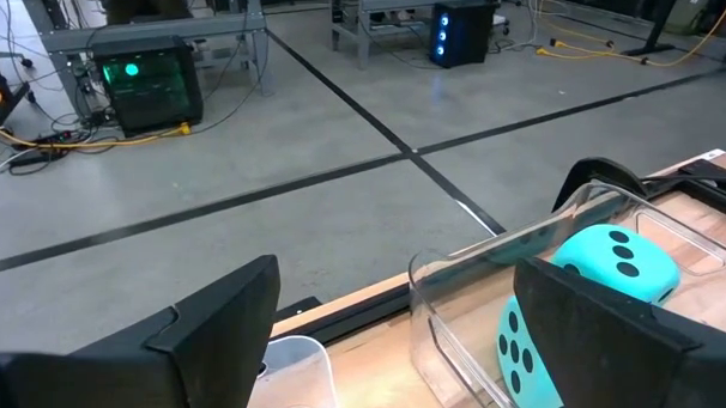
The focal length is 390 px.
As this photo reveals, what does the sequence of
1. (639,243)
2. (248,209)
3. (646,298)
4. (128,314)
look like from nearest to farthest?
(646,298), (639,243), (128,314), (248,209)

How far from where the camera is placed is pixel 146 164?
2.18 m

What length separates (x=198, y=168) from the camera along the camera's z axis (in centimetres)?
216.7

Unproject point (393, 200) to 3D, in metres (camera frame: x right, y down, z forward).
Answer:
(0.153, -0.017, 1.951)

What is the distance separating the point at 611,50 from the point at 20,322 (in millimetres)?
5074

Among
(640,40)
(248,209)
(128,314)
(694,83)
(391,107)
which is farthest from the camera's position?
(640,40)

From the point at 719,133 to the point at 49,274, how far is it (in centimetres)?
390.1

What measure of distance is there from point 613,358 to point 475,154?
2.37 metres

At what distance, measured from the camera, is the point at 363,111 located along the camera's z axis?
2.78 meters

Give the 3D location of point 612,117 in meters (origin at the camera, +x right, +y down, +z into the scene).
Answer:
(1.807, -0.624, 2.772)

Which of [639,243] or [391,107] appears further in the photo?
[391,107]

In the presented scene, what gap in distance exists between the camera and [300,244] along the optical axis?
66.59 inches

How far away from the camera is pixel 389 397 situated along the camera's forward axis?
318 mm

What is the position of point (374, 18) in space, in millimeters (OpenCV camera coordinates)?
(110, -1794, 3754)

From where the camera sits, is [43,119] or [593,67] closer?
[43,119]

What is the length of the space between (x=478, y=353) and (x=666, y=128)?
123.42 inches

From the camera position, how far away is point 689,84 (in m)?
3.34

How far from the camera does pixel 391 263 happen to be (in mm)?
1605

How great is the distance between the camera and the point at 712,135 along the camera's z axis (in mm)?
2571

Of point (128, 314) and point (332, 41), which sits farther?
point (332, 41)

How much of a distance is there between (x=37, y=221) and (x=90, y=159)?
1.816 ft

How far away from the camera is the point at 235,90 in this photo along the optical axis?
3.06 metres

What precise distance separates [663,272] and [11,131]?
10.657 feet
